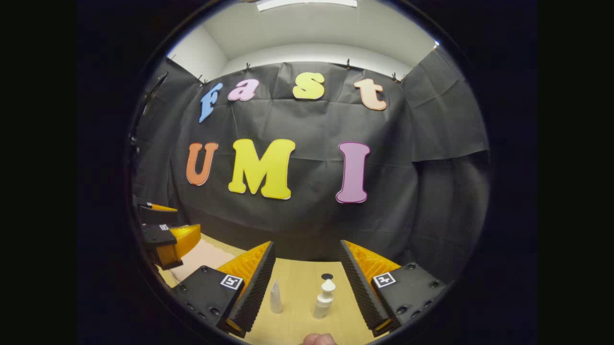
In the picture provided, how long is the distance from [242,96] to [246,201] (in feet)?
2.419

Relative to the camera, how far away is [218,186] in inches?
31.18

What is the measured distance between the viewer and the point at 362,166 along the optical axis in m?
0.721

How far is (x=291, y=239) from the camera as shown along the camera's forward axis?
760 millimetres

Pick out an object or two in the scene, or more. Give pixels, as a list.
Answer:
- slim white tube (276, 297)
- small white pump bottle (324, 299)

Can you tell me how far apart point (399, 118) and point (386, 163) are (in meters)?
0.353

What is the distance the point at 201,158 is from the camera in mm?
812

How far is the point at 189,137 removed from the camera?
0.849 meters

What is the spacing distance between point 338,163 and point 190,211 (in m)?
0.991

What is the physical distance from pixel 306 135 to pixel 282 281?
78.7cm

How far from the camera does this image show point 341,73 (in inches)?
29.20

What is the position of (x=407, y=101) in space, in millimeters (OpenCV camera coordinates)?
(694, -655, 749)

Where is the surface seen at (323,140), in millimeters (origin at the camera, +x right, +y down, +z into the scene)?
(89, -261, 738)

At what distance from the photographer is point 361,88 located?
2.422 feet

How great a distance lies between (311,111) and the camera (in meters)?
0.746
